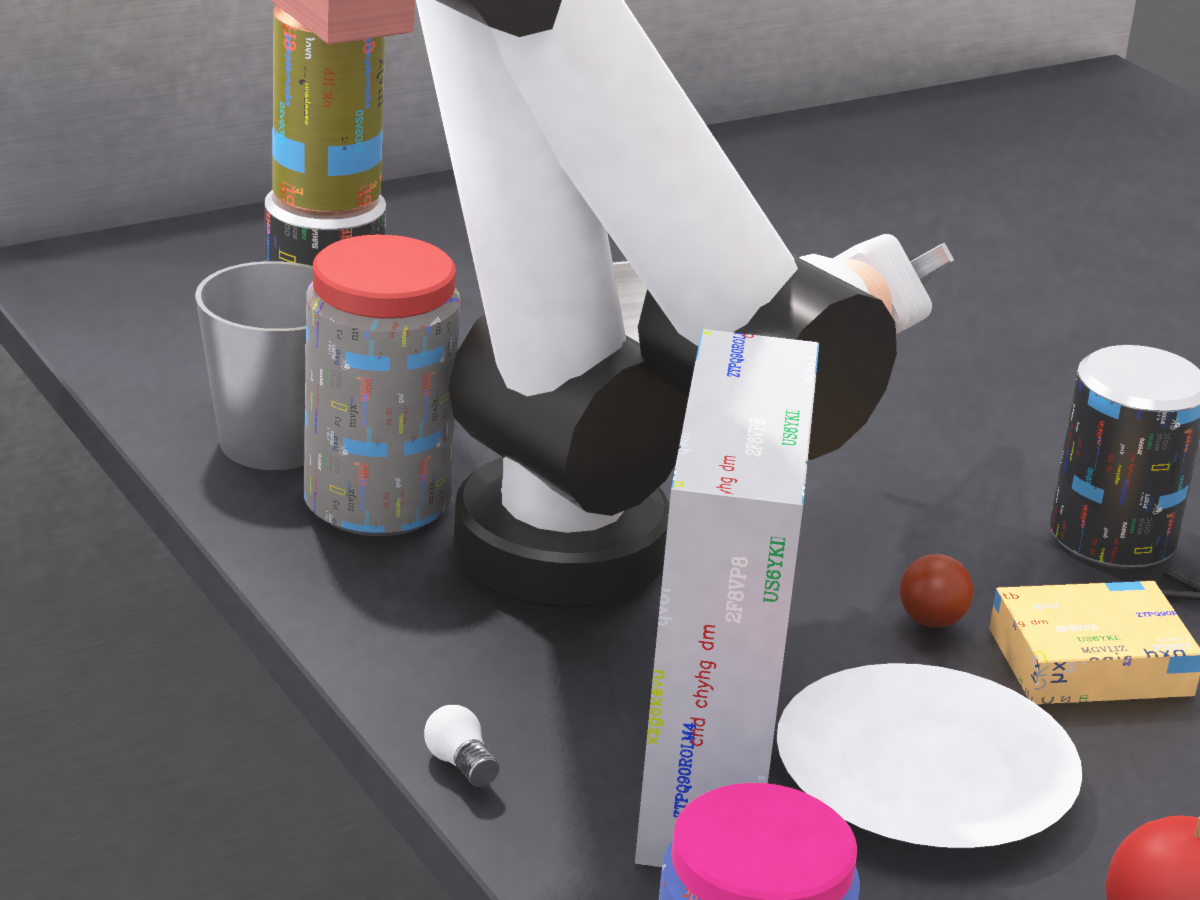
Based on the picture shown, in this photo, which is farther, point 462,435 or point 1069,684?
point 462,435

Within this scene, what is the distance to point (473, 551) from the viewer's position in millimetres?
1366

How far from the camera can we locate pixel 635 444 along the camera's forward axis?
133.3cm

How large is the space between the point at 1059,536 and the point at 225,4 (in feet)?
2.218

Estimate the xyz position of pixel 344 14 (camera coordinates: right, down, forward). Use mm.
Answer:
(-145, -246, 1419)

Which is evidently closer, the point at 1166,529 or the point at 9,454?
the point at 1166,529

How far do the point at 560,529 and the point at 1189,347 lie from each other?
54.4 centimetres

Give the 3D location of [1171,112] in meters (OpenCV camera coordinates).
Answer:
(0.470, -0.278, 2.065)

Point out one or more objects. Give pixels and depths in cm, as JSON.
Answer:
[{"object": "plate", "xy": [929, 755], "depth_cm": 125.8}, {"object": "cup", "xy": [257, 360], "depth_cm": 141.7}]

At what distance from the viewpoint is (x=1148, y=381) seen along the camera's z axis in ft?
4.591

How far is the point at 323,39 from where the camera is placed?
1426 millimetres

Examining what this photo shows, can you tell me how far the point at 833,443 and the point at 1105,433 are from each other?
0.193 m

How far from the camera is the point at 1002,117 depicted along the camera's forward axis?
2.029 m

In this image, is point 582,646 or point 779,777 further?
point 582,646

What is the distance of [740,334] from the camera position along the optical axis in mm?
1203

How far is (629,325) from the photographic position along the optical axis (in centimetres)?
164.9

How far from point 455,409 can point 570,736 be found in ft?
0.690

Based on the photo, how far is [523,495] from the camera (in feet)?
4.459
